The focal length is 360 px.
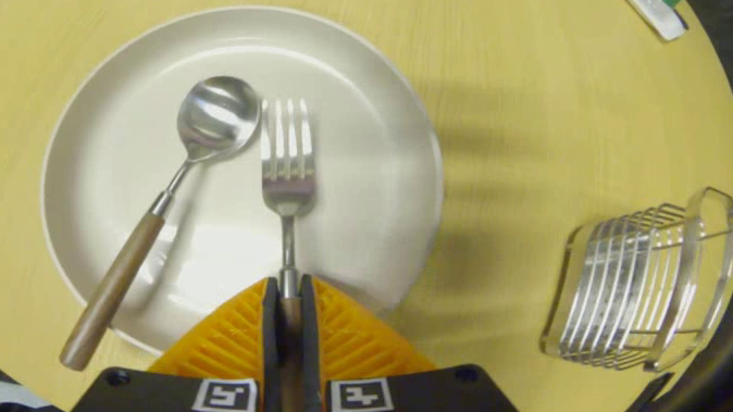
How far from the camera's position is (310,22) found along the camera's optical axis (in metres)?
0.167

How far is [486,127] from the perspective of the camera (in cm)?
20.4

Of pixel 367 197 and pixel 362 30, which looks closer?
pixel 367 197

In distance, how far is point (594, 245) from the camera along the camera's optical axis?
0.574 feet

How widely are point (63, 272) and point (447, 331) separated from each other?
19.6 centimetres

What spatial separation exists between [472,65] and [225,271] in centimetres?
20.6

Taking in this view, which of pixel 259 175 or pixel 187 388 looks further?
pixel 259 175

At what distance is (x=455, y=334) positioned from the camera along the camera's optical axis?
0.583 ft

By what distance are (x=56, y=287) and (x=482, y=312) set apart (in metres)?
0.243

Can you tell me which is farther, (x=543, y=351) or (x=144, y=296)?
(x=543, y=351)

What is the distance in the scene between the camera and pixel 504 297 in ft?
0.608

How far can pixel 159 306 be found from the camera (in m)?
0.149

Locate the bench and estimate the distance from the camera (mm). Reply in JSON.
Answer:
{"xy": [526, 104], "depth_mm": 213}

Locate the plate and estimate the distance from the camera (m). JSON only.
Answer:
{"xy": [374, 104], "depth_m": 0.182}

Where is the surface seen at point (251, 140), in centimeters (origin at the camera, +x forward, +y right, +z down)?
(17.4, -5.9, -3.8)

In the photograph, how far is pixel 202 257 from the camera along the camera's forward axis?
0.528ft

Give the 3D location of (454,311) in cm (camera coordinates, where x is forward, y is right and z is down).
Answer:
(18.0, 4.8, 6.5)

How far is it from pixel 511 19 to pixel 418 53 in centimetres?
10.3

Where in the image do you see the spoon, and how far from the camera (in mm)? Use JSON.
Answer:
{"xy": [200, 148], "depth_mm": 160}

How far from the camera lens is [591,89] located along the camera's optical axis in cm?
22.7
